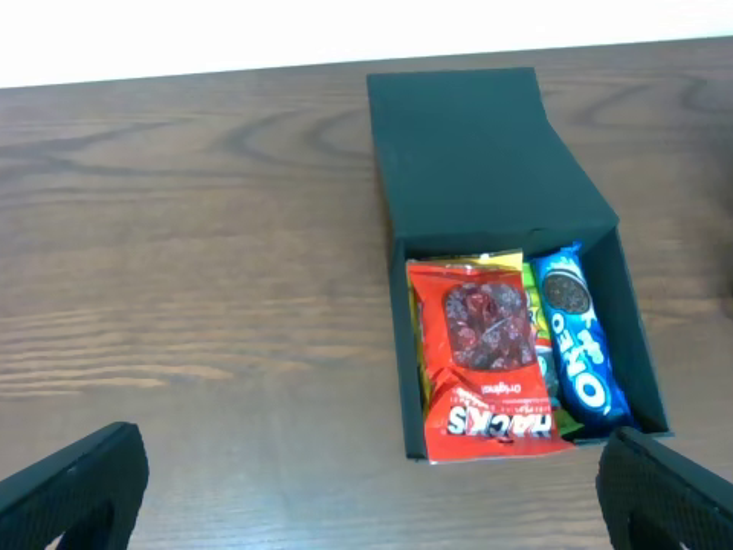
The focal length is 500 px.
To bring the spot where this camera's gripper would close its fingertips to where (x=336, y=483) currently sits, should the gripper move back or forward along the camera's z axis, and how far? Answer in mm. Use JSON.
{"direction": "forward", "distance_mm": 337}

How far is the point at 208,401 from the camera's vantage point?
0.452 meters

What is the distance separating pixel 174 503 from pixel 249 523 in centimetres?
6.7

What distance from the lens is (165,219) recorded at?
20.09 inches

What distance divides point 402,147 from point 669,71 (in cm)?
36.0

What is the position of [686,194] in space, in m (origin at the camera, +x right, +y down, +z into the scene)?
(0.351, -0.088, 0.539)

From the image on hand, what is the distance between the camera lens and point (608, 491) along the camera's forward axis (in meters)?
0.092

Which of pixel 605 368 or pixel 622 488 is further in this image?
pixel 605 368

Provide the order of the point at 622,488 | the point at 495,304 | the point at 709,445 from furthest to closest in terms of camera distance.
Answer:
the point at 709,445 → the point at 495,304 → the point at 622,488

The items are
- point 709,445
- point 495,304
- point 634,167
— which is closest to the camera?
point 495,304

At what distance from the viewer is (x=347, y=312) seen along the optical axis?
48.3cm

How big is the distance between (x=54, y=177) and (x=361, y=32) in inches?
14.54

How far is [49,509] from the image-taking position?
69 millimetres

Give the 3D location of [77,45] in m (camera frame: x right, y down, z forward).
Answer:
(-0.313, -0.248, 0.533)

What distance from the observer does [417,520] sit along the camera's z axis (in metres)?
0.425

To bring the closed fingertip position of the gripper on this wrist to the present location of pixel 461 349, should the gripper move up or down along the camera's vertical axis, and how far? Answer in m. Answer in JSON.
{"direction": "down", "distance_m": 0.024}

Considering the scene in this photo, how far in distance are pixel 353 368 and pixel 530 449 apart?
0.561ft

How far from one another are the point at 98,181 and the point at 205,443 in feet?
0.978

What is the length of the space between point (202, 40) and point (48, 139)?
200mm

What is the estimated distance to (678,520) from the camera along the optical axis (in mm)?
72

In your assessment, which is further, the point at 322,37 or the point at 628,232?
the point at 322,37

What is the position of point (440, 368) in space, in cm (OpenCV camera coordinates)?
(5.7, 7.2, 38.1)

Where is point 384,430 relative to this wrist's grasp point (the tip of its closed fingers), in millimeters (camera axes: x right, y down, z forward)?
(16, 106, 353)

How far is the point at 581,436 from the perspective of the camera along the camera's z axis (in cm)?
41.2

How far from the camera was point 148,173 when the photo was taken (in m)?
0.528

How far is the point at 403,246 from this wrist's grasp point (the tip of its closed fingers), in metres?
0.342
